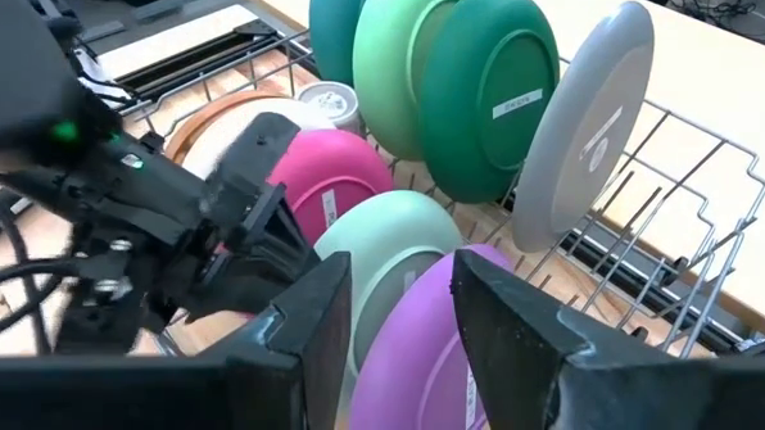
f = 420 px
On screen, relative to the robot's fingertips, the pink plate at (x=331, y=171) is higher.
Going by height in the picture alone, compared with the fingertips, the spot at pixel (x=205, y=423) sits lower.
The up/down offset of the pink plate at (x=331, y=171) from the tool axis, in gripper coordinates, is 4.5 centimetres down.
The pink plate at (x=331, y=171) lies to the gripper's left.
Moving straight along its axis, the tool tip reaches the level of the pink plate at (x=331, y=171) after 23.2 centimetres.
